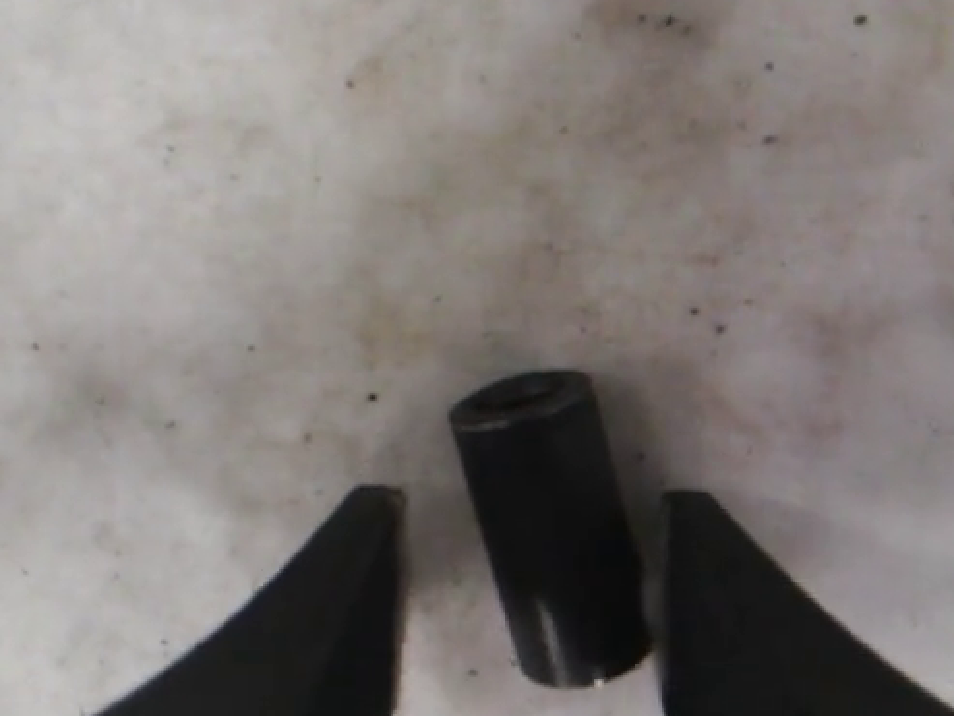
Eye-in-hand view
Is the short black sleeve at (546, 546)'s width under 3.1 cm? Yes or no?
Yes
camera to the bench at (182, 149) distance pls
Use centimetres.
11.8 cm
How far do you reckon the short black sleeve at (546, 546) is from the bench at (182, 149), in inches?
2.6 in
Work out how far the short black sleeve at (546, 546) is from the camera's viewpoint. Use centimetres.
11.1 cm
